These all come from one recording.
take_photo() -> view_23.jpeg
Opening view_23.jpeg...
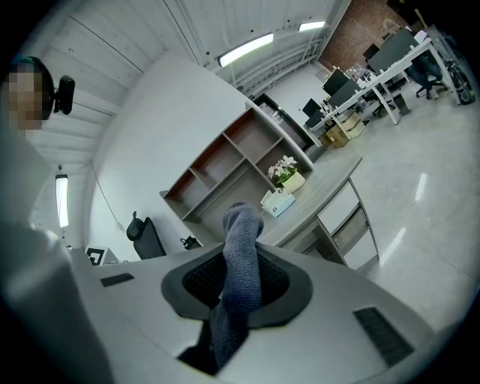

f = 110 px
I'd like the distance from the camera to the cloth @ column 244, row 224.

3.9 in

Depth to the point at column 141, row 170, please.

33.7 in

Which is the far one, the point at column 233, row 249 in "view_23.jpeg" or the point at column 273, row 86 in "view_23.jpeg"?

the point at column 273, row 86 in "view_23.jpeg"

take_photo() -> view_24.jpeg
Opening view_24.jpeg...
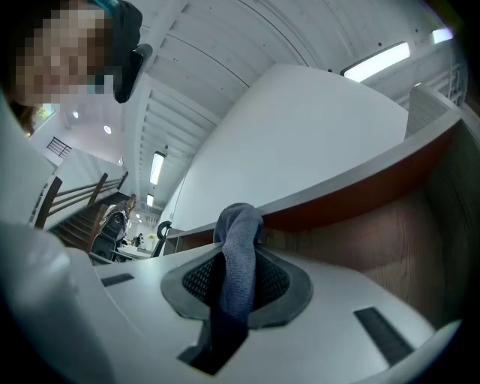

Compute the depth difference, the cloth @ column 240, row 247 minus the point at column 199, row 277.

0.9 in

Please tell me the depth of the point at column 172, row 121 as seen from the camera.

58.1 in

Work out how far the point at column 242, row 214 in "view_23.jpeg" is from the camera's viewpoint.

4.1 in

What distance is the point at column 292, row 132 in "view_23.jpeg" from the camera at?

125.3 in

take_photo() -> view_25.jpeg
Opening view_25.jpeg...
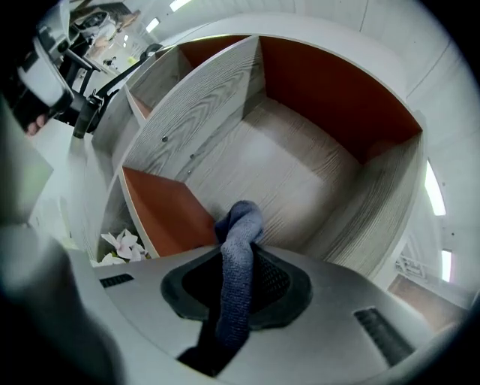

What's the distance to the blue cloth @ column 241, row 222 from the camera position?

3.7 in

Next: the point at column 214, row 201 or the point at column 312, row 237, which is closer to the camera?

the point at column 312, row 237

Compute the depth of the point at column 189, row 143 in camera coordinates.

6.9 in

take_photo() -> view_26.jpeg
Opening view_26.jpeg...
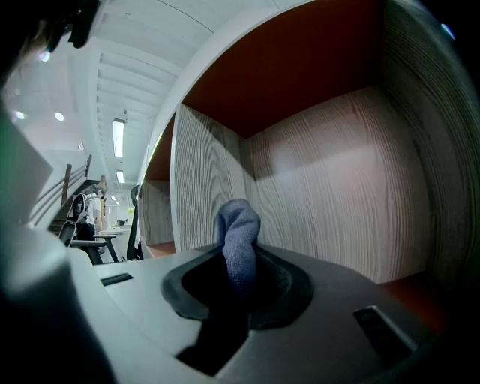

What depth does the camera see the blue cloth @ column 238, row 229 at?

3.6 in

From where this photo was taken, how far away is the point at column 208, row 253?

3.1 in

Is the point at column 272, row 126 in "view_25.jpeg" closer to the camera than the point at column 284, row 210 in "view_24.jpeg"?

no

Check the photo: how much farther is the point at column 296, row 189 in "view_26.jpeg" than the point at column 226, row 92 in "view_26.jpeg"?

1.8 in

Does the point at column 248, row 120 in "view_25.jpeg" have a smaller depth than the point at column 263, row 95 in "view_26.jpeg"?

no

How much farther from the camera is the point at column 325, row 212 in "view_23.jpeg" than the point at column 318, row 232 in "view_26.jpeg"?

9.1 in

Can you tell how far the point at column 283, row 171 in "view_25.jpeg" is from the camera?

7.6 in

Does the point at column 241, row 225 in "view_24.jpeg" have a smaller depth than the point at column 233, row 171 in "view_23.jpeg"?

yes

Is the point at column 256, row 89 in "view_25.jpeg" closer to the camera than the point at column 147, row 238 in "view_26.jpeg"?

yes

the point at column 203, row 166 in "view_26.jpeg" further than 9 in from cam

no

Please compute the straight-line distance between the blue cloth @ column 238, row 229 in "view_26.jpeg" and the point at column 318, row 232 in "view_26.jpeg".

4.7 in

